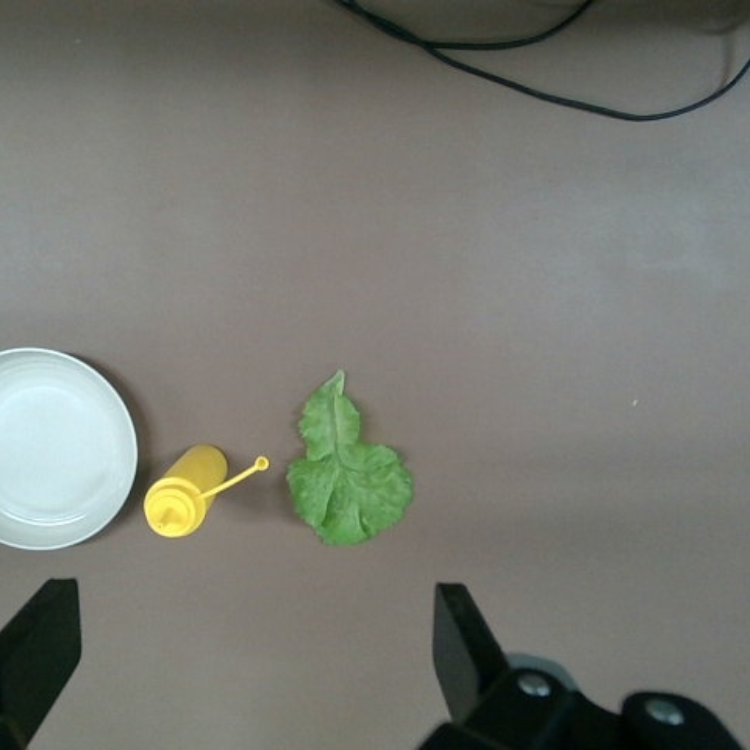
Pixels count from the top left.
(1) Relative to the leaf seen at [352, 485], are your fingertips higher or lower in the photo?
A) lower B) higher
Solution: A) lower
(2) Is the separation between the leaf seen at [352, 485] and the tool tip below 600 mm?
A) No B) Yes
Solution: B) Yes
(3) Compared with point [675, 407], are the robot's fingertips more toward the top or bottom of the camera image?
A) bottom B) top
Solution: A) bottom
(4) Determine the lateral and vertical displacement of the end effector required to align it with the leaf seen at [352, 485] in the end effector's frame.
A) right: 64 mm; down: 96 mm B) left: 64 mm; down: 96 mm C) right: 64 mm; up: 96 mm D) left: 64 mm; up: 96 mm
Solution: A) right: 64 mm; down: 96 mm
